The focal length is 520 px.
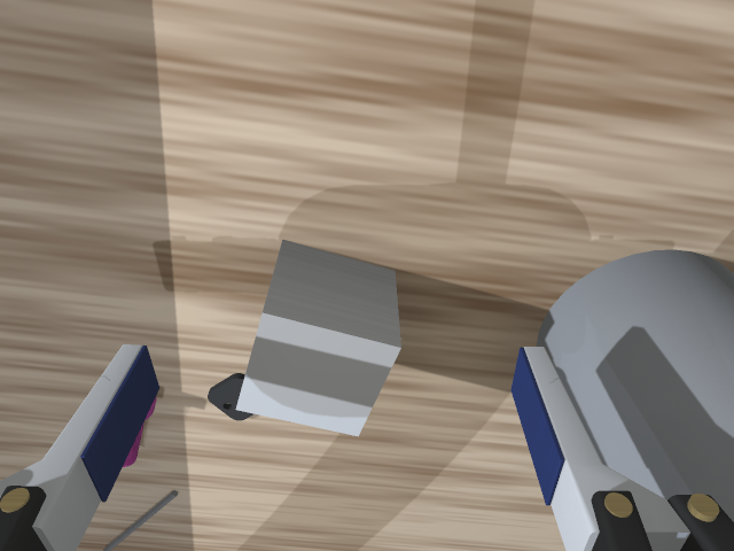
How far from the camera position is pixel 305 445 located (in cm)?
23.6

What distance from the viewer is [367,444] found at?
0.236 meters

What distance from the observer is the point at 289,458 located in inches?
9.49

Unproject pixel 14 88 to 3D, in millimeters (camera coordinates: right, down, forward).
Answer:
(-102, -54, 149)

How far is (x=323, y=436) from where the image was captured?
0.233 m

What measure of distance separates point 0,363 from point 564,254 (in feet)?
0.729

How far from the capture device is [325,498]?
25.9 centimetres

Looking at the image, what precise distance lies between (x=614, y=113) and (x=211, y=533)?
27.2cm

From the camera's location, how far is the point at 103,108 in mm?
152

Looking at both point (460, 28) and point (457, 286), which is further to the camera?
point (457, 286)

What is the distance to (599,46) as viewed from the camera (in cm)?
14.2

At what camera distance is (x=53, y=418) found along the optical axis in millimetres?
226

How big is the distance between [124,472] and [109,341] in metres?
0.083

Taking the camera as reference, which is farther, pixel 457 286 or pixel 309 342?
pixel 457 286

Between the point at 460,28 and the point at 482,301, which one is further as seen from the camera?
the point at 482,301

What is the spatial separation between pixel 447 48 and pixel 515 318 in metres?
0.100

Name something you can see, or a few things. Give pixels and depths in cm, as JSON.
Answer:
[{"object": "cube", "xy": [322, 341], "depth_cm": 14.8}]

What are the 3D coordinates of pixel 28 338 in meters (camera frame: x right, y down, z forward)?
(-0.132, 0.024, 0.201)
